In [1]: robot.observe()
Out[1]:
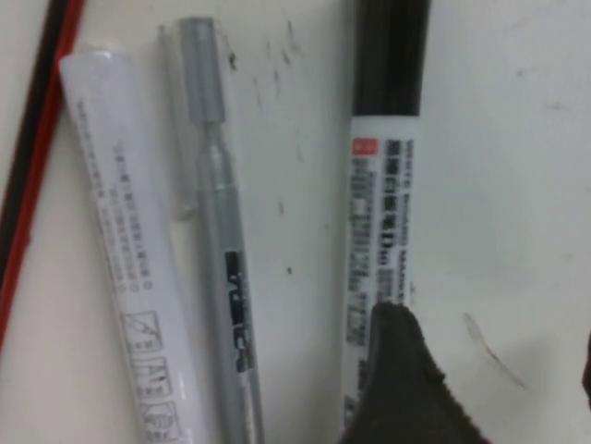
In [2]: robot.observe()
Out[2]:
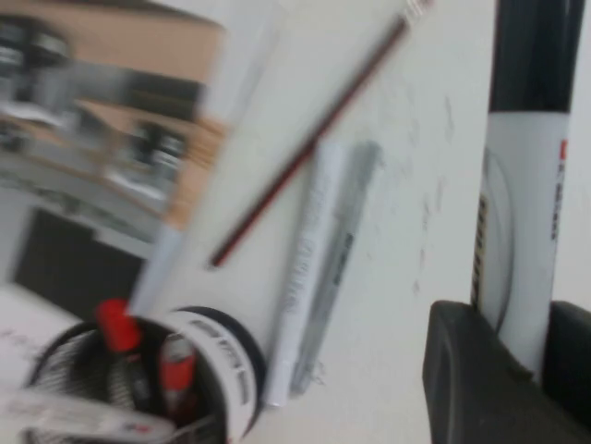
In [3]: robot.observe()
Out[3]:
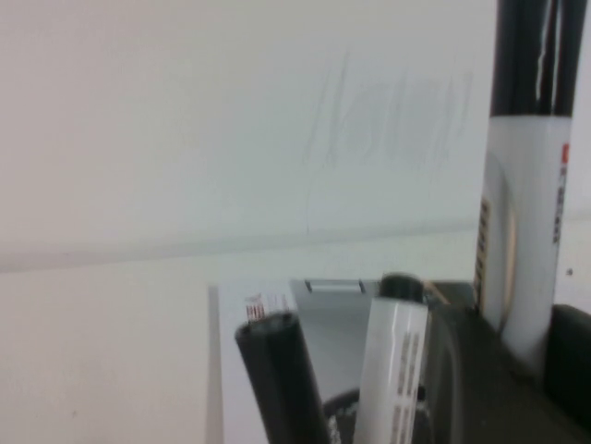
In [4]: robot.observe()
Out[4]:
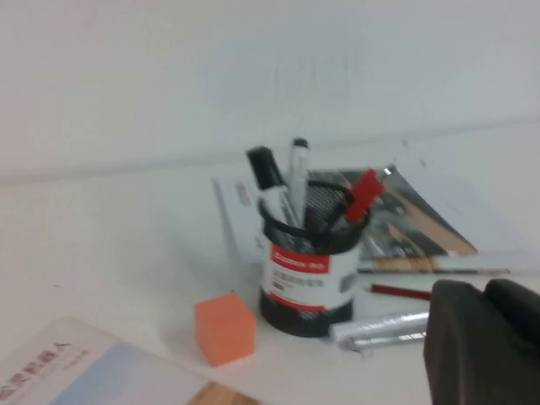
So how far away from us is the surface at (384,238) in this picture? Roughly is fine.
61 cm
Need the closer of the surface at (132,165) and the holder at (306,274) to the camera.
The holder at (306,274)
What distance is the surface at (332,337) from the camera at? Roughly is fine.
46 cm
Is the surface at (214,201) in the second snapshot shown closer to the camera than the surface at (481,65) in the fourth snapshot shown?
Yes
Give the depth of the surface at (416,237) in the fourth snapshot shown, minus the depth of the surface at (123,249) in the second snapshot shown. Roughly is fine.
27 cm
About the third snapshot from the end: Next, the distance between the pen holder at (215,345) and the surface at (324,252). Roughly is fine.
8 cm
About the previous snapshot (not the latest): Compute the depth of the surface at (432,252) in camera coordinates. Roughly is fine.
50 cm
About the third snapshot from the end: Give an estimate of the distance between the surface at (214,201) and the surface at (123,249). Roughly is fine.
6 cm
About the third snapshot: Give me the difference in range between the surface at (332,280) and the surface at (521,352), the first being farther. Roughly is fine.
34 cm
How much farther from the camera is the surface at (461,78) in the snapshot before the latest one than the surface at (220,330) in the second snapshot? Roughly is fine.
15 cm
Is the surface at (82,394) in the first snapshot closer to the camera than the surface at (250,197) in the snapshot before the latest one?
Yes
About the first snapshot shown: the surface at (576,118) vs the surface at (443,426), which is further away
The surface at (576,118)
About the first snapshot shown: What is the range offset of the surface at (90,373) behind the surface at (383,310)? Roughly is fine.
3 cm
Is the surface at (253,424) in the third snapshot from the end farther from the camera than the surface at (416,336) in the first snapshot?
Yes
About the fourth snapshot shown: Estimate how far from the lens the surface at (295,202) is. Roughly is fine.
44 cm
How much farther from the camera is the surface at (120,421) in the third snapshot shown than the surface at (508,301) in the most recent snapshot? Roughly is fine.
20 cm
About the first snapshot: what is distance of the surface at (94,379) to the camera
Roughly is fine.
14 cm
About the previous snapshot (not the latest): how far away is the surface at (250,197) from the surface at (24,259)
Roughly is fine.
18 cm
